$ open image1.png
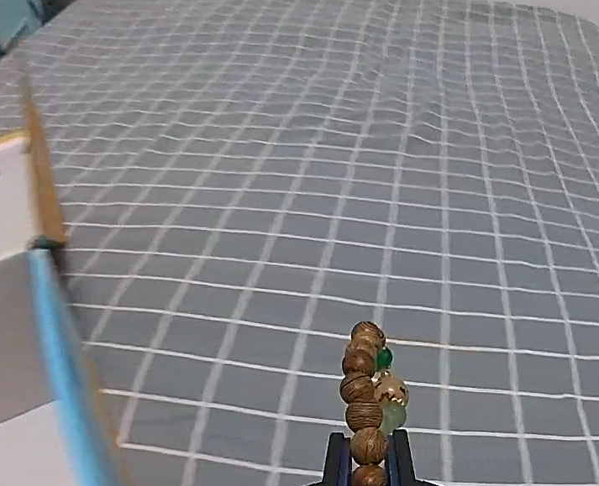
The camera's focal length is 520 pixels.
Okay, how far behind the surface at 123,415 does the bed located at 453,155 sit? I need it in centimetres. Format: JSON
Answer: {"answer_cm": 28.3}
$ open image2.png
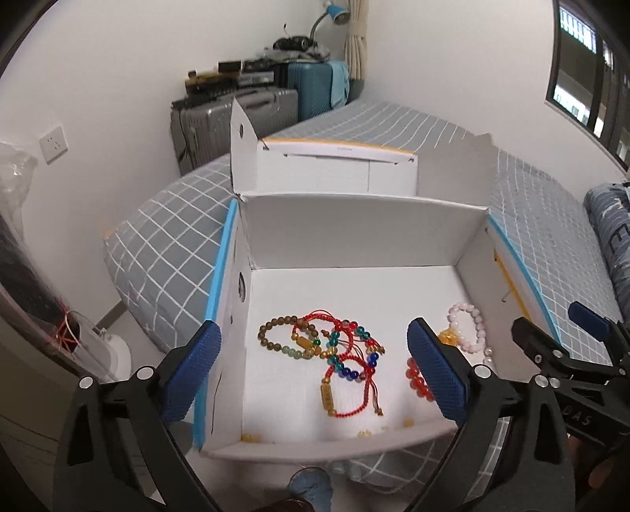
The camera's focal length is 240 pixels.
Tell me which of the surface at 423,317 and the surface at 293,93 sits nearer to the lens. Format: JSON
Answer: {"answer": "surface at 423,317"}
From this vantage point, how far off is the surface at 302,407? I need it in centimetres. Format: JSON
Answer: {"answer_cm": 21.3}
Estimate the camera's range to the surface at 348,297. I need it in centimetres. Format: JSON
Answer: {"answer_cm": 30.7}
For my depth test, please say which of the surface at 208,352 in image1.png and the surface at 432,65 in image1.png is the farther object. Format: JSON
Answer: {"answer": "surface at 432,65 in image1.png"}
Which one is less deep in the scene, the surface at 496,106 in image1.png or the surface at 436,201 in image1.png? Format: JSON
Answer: {"answer": "surface at 436,201 in image1.png"}
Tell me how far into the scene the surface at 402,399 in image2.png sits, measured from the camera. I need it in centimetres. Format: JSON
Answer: {"answer_cm": 21.9}
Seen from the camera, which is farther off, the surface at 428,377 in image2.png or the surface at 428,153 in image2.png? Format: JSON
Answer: {"answer": "surface at 428,153 in image2.png"}
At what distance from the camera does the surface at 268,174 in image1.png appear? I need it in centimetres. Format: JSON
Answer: {"answer_cm": 54.4}
